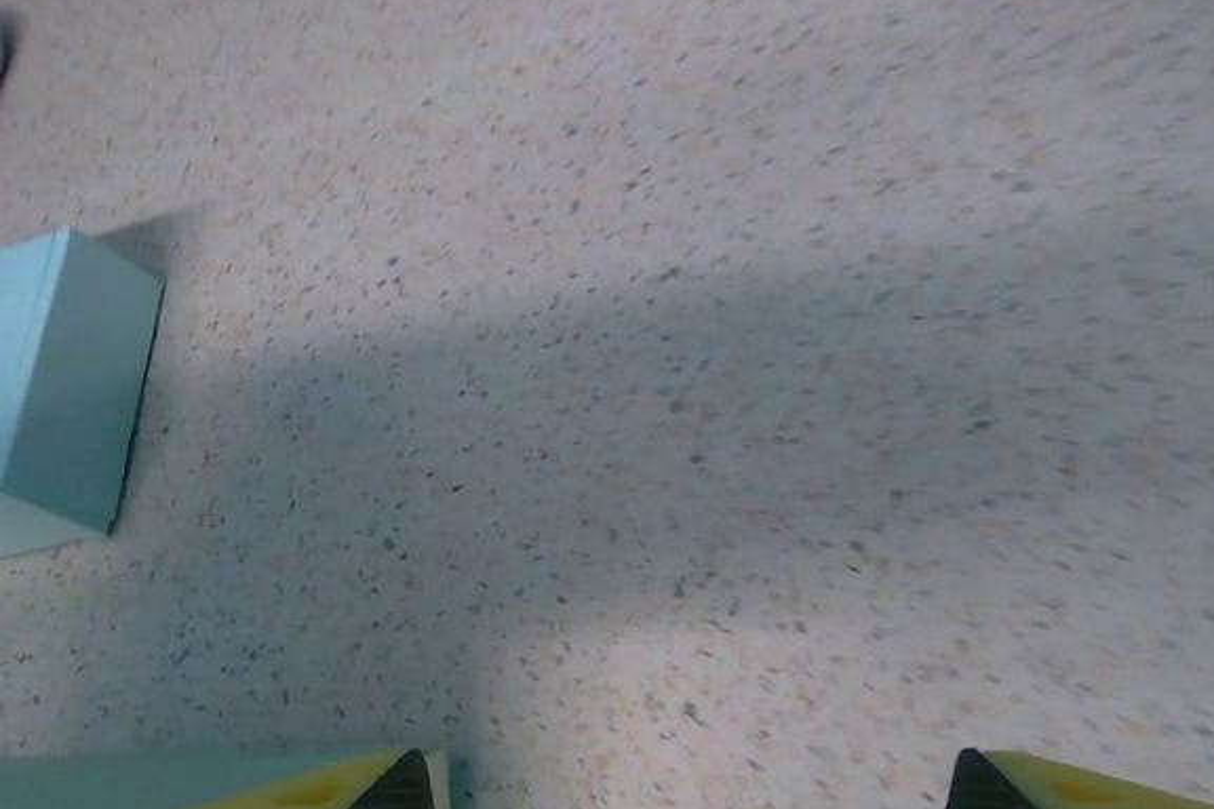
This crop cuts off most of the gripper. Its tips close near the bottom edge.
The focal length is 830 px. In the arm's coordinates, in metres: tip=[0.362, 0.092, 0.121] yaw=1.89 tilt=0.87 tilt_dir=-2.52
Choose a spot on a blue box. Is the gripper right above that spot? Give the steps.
Blue box: at (74, 384)
Spot straight below the gripper: (844, 793)
Offset right in the image ≈ -0.257 m
Offset up in the image ≈ 0.137 m
Image right, in the arm's axes = (cos(yaw), sin(yaw)) = (cos(1.89), sin(1.89)) = (-0.314, 0.949)
Image up, in the arm's axes = (-sin(yaw), cos(yaw)) = (-0.949, -0.314)
Move = offset right × image right + offset up × image up = -0.257 × (-0.314, 0.949) + 0.137 × (-0.949, -0.314) = (-0.049, -0.287) m
Target = tip + move = (0.362, 0.092) + (-0.049, -0.287) = (0.313, -0.195) m
Distance to move = √((-0.049)² + (-0.287)²) = 0.291 m
Lined up (within 0.02 m)? 0.291 ≥ 0.02, so no
